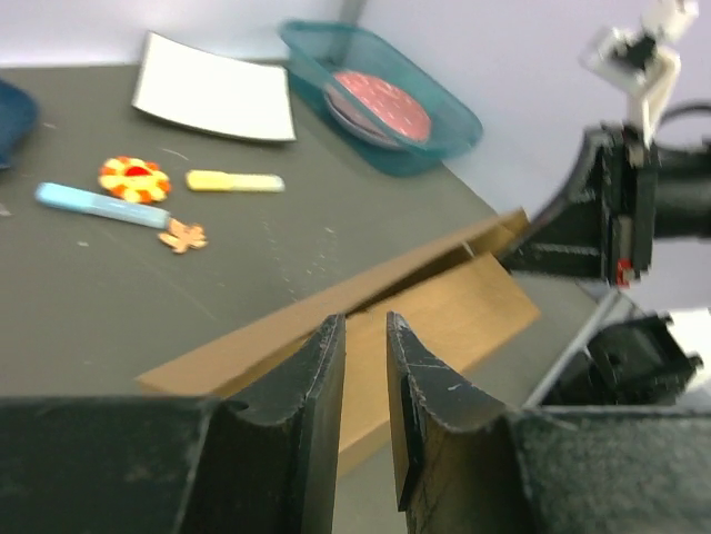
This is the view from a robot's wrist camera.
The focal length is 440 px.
Shifting the gripper to the camera's left: is that moving closer to the blue tube?
Options: yes | no
Answer:
yes
Would it be wrong to say the gripper is to the right of the blue tube in the wrist camera image?
Options: no | yes
Answer:
no
